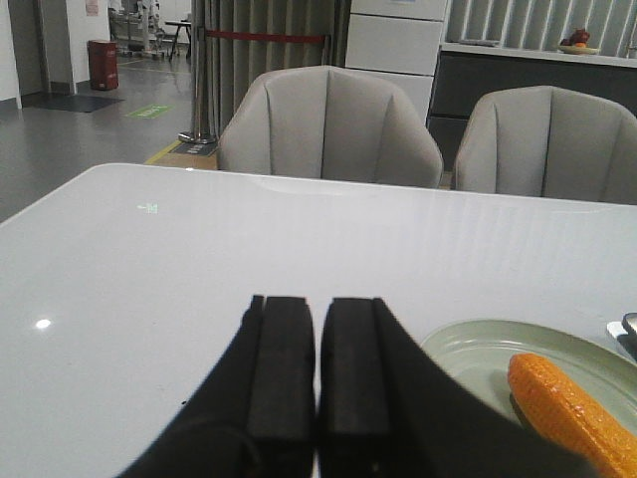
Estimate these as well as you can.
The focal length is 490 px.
> Of the two, the spot at column 572, row 211 and the plate near column 478, row 348, which one is farther back?
the spot at column 572, row 211
> Of the two, the spot at column 338, row 244 and the spot at column 31, row 421, which one is farther back?
the spot at column 338, row 244
> Of the two, the spot at column 137, row 363 and the spot at column 507, row 439, which one is farther back?
the spot at column 137, row 363
> Of the two, the spot at column 253, row 422 and the spot at column 473, row 231, which one is farther back?
the spot at column 473, row 231
